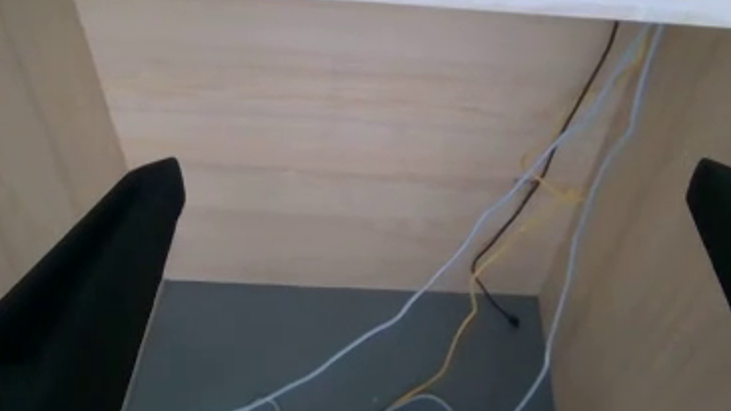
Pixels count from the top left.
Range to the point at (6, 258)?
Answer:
0.750 metres
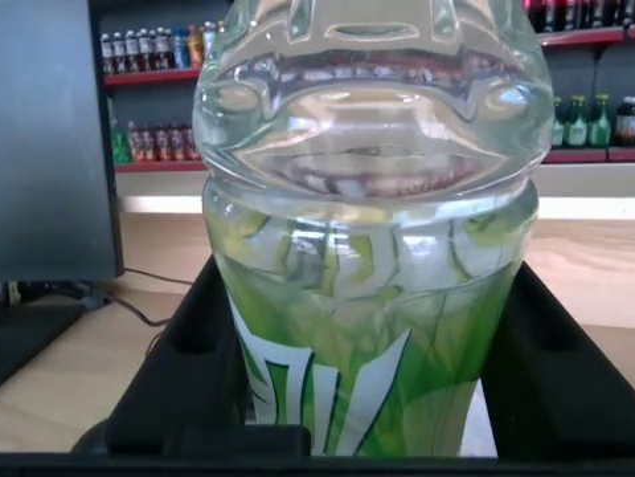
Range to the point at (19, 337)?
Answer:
0.519 metres
